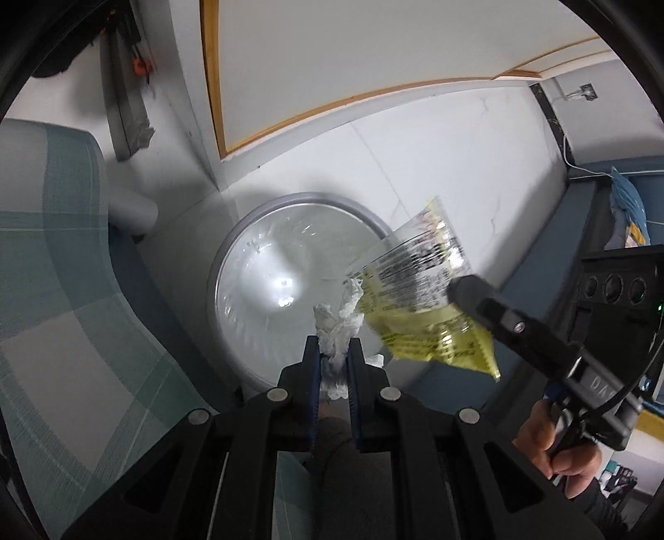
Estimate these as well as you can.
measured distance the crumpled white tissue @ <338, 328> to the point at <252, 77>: 21.0 cm
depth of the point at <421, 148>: 47.2 cm
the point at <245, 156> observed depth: 30.8 cm
